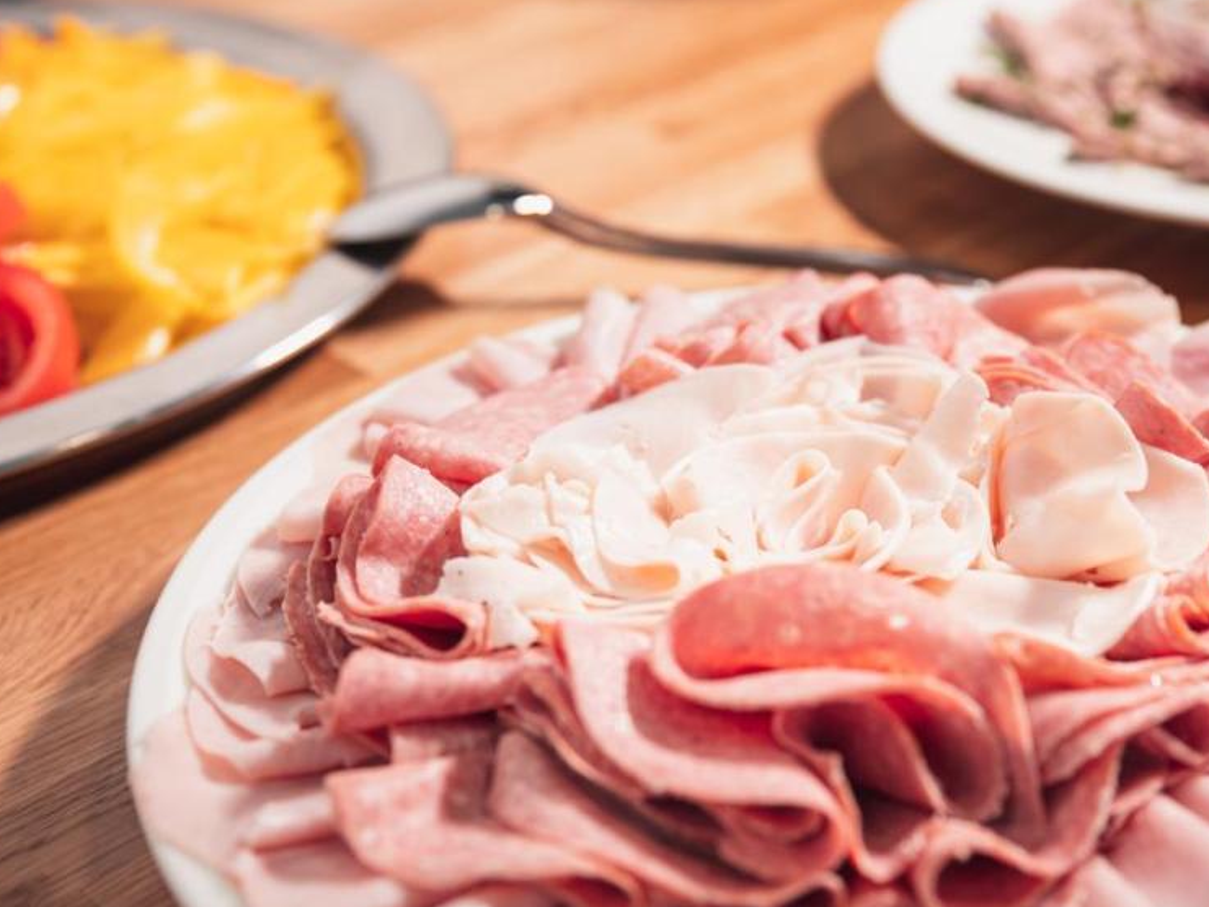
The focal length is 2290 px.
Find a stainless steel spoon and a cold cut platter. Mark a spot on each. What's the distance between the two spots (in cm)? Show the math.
Stainless steel spoon: at (586, 230), depth ~ 69.4 cm
Cold cut platter: at (868, 739), depth ~ 41.4 cm
Gap in the image plane ~ 13.8 cm
Depth gap = 69.4 - 41.4 = 28.0 cm
Total distance = sqrt(gap in the image plane**2 + depth gap**2) = sqrt(13.8**2 + 28.0**2) = 31.2 cm
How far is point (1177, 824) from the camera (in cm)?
41.3
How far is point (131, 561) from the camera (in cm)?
56.2
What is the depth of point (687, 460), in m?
0.468
